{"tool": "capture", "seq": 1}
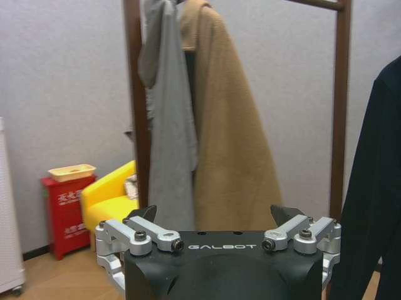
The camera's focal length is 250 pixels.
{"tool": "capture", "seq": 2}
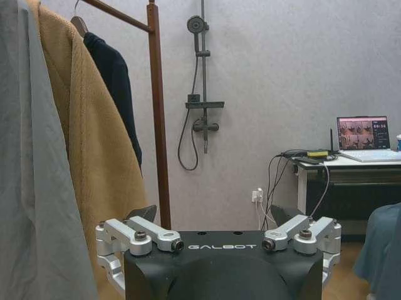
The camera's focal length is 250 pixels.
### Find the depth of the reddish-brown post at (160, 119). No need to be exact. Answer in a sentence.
It's about 1.1m away.

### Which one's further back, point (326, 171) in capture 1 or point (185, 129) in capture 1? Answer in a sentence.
Point (326, 171) in capture 1 is the more distant one.

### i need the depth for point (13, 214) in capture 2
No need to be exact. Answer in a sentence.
It's roughly 0.4m from the lens.

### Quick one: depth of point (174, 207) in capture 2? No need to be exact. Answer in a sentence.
It's about 2.0m away.

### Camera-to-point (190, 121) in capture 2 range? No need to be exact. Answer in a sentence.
It's about 1.9m away.

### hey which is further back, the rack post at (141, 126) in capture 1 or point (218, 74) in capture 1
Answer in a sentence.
That's the rack post at (141, 126) in capture 1.

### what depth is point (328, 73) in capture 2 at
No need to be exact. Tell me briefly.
Looks like 1.8m.

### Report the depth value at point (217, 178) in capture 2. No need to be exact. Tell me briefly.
1.9m, roughly.

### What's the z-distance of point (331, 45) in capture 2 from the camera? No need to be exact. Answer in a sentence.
Point (331, 45) in capture 2 sits about 1.7m away.

